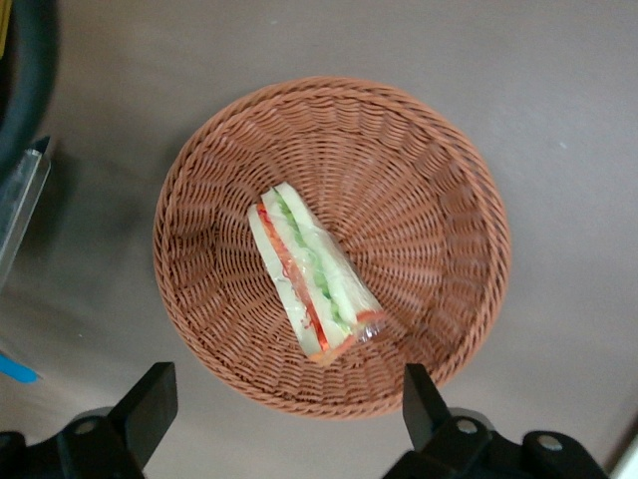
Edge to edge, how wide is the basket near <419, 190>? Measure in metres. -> 0.290 metres
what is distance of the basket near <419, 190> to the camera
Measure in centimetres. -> 33.4 centimetres
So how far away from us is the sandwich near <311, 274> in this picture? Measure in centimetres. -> 27.5 centimetres
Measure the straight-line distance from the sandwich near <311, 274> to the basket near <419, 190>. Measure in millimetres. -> 129 millimetres
